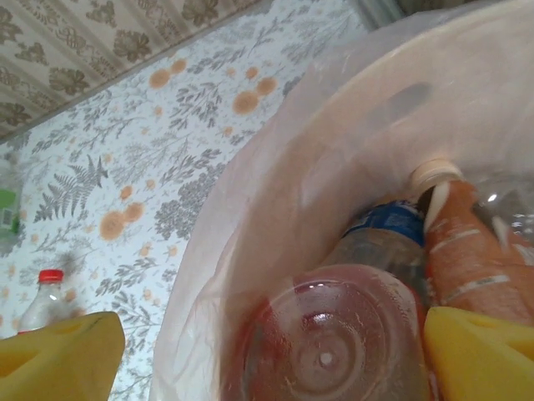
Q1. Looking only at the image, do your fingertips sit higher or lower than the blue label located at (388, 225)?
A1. Lower

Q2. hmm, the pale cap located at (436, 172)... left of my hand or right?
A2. Right

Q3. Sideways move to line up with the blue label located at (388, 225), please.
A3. Right 73 millimeters

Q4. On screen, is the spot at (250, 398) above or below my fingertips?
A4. Below

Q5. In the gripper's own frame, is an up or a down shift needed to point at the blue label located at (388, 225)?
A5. Down

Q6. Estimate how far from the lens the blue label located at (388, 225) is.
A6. About 200 millimeters

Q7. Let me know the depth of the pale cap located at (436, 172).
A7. About 209 millimeters

